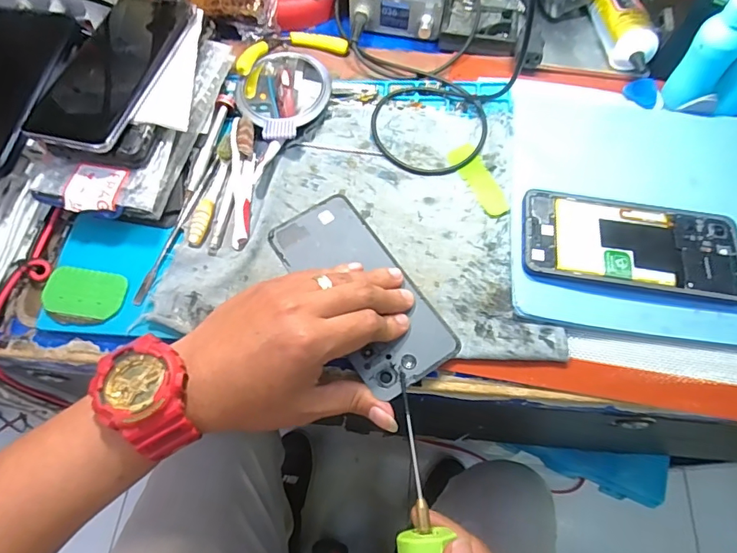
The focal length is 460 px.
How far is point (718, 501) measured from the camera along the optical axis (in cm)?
97.7

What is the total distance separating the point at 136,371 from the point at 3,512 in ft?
0.29

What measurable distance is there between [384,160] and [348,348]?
0.18m

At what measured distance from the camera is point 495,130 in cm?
38.9

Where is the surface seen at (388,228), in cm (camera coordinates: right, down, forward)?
(1.6, -3.7, 36.1)

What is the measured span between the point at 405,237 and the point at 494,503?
330 millimetres

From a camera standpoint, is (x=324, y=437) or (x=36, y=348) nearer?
(x=36, y=348)

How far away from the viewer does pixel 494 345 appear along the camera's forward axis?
0.32 meters

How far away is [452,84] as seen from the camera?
41.5 cm

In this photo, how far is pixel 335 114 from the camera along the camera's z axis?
404 mm

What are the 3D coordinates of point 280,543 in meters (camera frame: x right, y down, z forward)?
(-0.096, 0.293, 0.510)

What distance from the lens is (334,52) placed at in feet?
1.45

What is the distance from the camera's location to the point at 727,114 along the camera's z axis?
0.40 m

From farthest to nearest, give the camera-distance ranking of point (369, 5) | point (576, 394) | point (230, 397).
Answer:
point (369, 5)
point (576, 394)
point (230, 397)

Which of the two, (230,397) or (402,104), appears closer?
(230,397)

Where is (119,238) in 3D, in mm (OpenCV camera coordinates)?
(-191, -29, 357)

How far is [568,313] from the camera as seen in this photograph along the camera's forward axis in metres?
0.32

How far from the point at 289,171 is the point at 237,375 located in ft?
0.61

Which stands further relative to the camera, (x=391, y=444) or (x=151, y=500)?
(x=391, y=444)

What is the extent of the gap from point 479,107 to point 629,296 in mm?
196

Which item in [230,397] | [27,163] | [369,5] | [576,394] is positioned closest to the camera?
[230,397]

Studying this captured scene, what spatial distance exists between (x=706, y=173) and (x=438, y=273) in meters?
0.25

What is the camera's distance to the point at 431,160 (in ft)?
1.27
